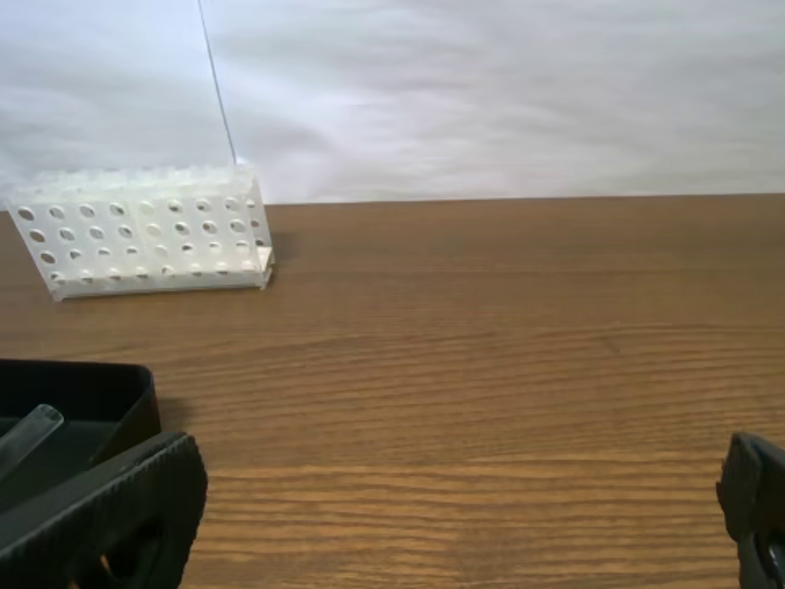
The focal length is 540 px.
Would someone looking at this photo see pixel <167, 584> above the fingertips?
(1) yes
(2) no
2
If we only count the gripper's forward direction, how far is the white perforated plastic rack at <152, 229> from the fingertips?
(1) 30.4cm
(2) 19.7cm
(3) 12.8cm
1
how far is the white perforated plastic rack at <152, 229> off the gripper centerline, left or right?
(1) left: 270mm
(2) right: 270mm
1
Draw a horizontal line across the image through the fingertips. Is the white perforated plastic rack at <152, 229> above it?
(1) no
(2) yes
2
